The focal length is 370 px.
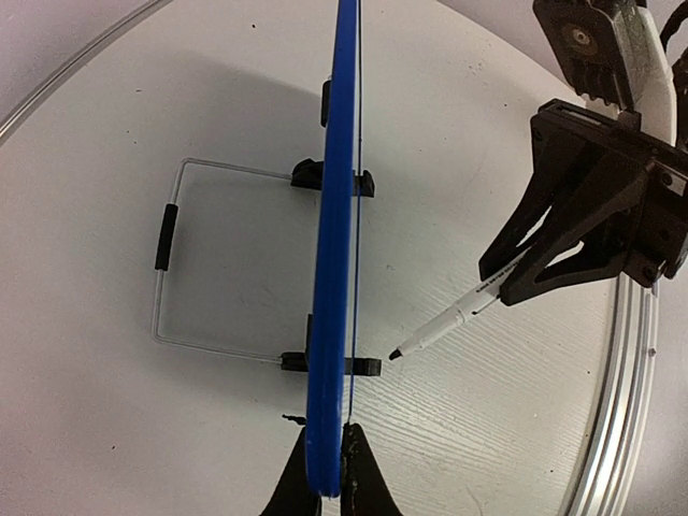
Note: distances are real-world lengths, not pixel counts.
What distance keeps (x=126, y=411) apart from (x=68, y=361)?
63mm

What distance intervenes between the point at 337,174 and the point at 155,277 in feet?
0.812

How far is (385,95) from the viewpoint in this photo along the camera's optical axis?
15.47 inches

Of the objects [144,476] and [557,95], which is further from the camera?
[557,95]

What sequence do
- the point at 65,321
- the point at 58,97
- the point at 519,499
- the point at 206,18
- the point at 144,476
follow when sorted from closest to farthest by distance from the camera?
1. the point at 144,476
2. the point at 65,321
3. the point at 519,499
4. the point at 58,97
5. the point at 206,18

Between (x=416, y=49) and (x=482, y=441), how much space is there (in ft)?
1.557

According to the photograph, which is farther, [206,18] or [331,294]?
[206,18]

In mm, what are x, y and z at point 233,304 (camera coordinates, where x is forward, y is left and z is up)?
(275, 78, -41)

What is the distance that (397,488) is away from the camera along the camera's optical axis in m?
0.246

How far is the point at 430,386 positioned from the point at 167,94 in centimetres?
38.0

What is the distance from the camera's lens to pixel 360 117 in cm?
37.1

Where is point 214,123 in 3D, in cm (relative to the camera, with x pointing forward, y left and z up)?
(33.1, 11.8, 12.6)

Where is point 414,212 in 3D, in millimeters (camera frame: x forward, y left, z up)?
(341, -76, 37)

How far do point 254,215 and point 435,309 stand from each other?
17.6cm

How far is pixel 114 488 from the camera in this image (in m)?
0.200

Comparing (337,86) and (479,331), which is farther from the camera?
(479,331)

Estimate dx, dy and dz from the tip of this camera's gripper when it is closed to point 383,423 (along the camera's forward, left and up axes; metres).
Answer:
(0.170, -0.038, -0.083)

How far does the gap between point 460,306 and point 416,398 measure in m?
0.165

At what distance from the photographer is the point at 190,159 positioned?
31.0cm

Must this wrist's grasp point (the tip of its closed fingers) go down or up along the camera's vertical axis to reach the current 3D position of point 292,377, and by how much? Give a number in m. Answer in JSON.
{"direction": "down", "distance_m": 0.044}

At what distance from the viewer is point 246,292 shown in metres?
0.280

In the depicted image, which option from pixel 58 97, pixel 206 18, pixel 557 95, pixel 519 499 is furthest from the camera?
pixel 557 95

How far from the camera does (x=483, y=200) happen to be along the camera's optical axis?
1.202ft

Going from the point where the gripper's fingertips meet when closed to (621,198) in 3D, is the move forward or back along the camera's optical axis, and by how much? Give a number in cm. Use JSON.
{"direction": "forward", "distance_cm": 2.6}

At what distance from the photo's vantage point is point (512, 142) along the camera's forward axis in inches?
16.37

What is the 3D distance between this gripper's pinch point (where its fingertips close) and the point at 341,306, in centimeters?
5.4

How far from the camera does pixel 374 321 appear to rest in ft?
0.962
